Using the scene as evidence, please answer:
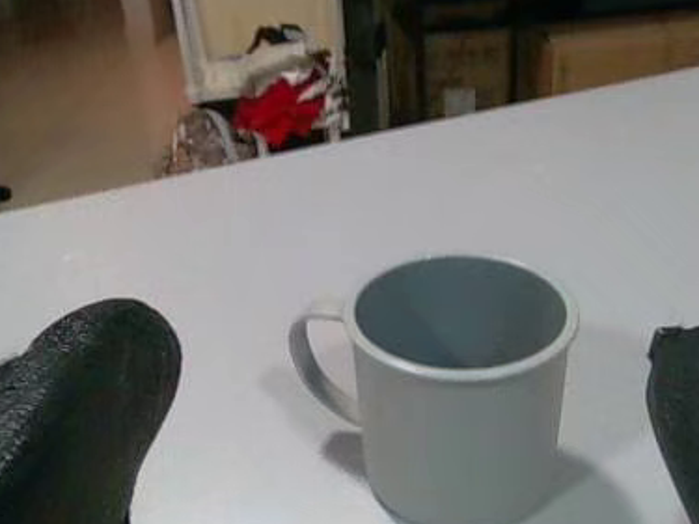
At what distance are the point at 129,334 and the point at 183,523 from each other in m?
0.241

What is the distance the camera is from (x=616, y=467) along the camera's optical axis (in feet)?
1.013

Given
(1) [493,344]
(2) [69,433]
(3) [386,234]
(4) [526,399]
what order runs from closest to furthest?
(2) [69,433]
(4) [526,399]
(1) [493,344]
(3) [386,234]

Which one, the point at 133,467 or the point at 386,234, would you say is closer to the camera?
the point at 133,467

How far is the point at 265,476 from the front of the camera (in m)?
0.321

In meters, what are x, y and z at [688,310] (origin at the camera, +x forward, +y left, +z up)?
(0.398, -0.178, -0.026)

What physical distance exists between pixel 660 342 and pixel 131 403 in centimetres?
6.9

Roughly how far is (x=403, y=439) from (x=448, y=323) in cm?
6.8

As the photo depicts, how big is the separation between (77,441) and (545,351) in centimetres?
20.2

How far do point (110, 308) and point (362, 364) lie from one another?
0.184 m

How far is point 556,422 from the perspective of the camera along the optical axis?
28.1 cm

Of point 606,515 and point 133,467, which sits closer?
point 133,467

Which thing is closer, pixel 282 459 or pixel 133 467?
pixel 133 467

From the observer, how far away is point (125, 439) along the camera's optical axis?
3.21 inches

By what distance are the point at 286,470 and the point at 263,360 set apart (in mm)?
81

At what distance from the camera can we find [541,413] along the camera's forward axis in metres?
0.263

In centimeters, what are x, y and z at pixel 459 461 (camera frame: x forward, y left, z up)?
(26.3, -3.8, -6.9)

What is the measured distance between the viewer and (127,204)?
592mm

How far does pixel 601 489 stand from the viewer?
30.0cm

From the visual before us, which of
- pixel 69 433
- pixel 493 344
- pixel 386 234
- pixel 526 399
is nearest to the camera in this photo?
pixel 69 433

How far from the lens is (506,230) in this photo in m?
0.497

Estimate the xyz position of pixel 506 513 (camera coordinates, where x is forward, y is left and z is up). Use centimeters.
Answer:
(28.2, -5.8, -9.4)

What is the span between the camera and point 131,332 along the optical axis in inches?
3.35
